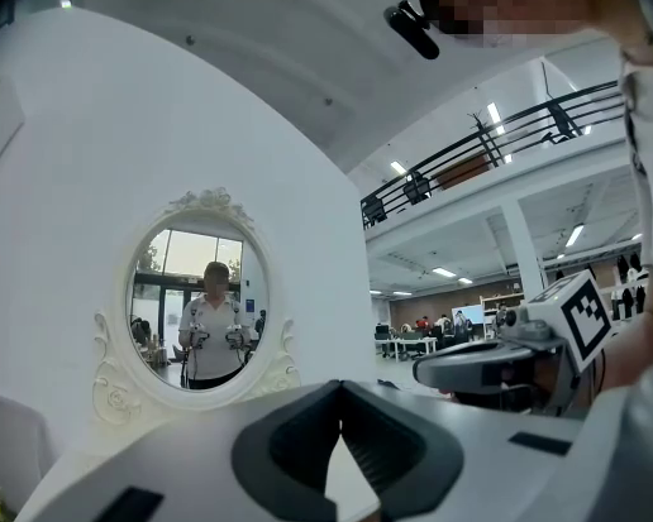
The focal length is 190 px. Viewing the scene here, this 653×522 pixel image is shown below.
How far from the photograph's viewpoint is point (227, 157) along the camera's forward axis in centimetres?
66.6

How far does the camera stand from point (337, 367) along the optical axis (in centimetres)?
73.7

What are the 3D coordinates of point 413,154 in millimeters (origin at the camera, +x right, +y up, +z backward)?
(1830, 2346, -3703)

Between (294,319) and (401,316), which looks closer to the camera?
(294,319)

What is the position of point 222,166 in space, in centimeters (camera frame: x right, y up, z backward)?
(-38.6, 35.9, -64.1)

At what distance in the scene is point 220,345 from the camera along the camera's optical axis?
1.726 ft

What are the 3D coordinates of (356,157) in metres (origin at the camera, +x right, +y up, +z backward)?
(0.597, 2.180, -3.774)

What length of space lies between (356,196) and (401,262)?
2.631 m

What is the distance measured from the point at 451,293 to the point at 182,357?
5627 mm

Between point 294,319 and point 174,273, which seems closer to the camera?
point 174,273

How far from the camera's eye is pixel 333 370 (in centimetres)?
71.8

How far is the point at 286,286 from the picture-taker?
2.275 ft

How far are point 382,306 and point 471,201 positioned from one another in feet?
11.738

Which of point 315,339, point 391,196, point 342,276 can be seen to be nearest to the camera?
point 315,339

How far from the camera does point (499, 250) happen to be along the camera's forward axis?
9.371 ft

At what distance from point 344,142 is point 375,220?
1.761 meters

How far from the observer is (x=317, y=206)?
929 mm

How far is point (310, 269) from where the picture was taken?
0.795 metres

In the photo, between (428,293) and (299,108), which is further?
(428,293)

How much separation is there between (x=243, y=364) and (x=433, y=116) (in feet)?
14.511

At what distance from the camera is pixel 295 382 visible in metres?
0.596

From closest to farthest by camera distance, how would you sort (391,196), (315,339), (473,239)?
(315,339)
(473,239)
(391,196)

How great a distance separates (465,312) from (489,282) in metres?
1.066
